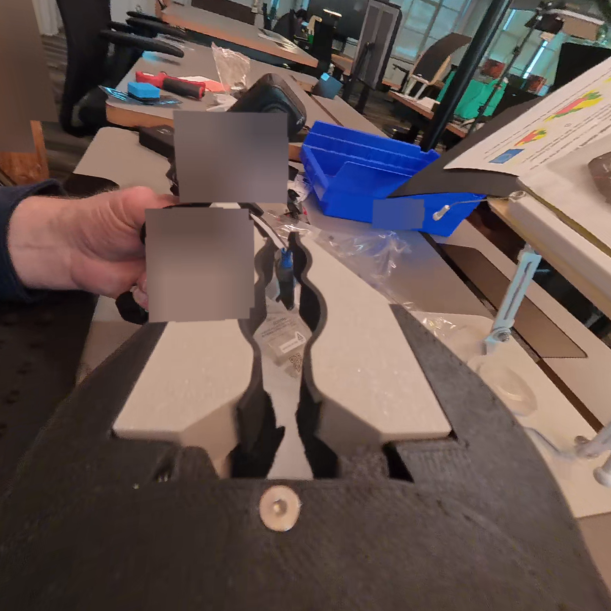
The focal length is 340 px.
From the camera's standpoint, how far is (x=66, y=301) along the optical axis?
281mm

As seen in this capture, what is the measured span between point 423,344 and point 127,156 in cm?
60.8

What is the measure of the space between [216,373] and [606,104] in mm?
521

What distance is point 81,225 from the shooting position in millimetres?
224

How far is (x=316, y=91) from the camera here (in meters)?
1.404

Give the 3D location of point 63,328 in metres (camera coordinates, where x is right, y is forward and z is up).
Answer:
(-0.191, 0.260, -0.017)

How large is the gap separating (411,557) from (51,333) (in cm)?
29.1

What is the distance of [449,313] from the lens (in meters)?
0.476

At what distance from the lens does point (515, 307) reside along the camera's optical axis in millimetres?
410

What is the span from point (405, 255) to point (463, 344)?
18.4 cm

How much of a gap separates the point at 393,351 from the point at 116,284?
8.95 inches

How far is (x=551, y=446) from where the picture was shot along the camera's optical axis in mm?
356

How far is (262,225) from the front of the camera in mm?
229

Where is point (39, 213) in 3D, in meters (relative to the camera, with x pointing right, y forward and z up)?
(-0.198, 0.235, 0.069)

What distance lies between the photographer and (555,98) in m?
0.455

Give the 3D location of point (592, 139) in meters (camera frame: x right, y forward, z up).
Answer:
(0.290, 0.351, 0.171)

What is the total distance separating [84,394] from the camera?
0.069m

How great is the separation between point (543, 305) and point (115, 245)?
620 millimetres
